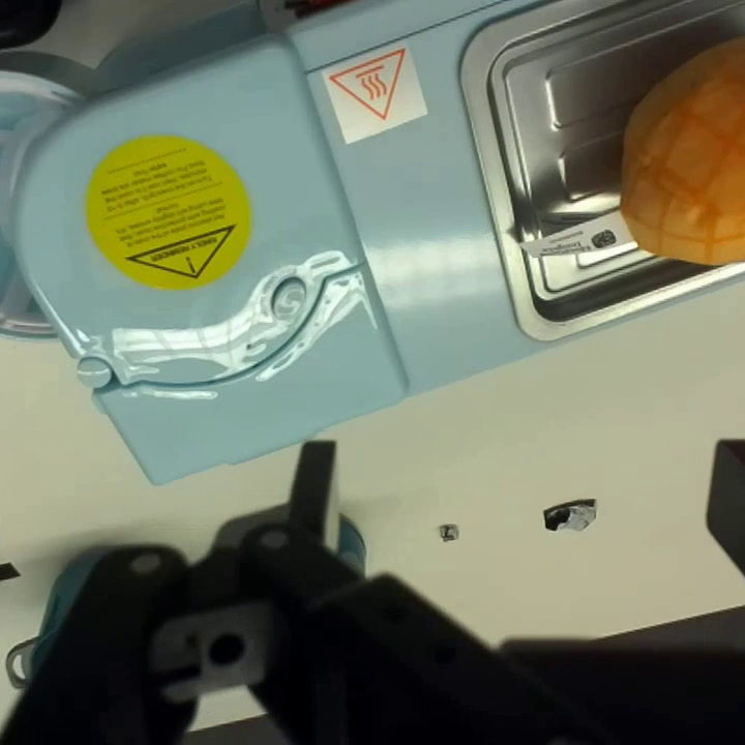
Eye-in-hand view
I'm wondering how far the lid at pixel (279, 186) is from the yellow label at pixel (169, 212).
1.8 inches
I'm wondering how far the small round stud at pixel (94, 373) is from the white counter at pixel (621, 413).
18.5 inches
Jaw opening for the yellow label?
2.6 inches
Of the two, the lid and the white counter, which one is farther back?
The white counter
